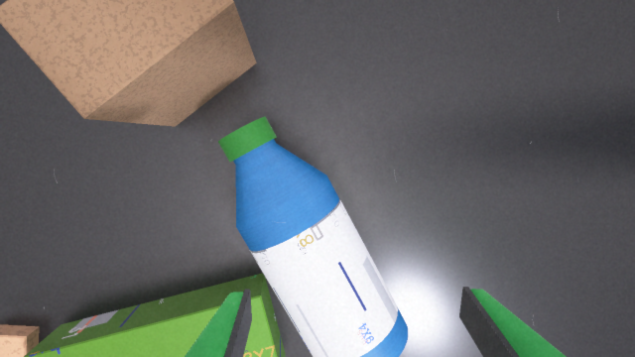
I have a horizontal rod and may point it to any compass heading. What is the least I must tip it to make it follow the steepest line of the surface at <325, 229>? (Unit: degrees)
30
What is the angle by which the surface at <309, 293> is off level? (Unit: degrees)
18
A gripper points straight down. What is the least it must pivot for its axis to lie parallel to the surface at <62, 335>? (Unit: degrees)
0
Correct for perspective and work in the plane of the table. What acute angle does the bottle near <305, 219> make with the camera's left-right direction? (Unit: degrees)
62
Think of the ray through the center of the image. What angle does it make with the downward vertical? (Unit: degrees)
9
